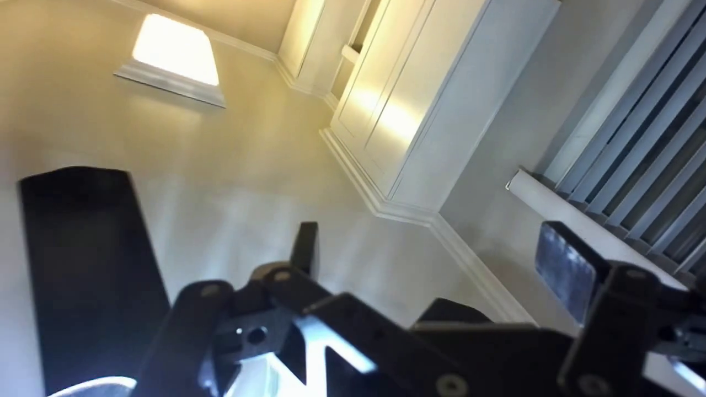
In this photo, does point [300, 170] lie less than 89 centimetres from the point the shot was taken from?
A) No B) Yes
A)
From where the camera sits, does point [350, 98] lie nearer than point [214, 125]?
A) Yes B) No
B)
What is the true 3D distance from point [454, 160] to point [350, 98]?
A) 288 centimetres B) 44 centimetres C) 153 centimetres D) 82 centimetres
D)
